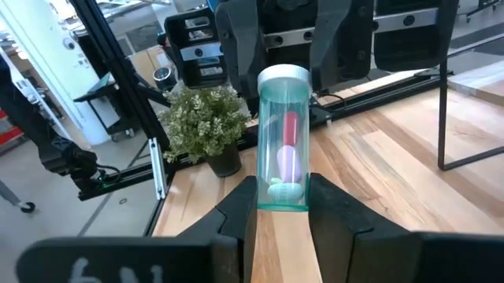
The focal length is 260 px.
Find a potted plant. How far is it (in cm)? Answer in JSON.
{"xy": [203, 121], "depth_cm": 46.7}
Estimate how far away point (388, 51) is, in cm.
16.6
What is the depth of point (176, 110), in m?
0.493
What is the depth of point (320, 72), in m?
0.115
